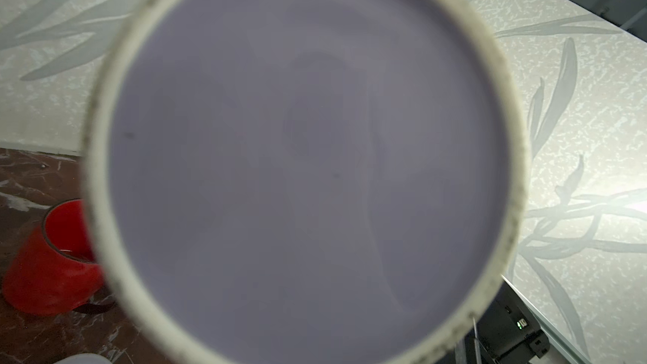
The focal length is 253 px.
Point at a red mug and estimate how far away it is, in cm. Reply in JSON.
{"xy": [49, 263], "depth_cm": 24.5}
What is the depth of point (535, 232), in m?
0.566
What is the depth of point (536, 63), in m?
0.611
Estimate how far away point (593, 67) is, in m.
0.575
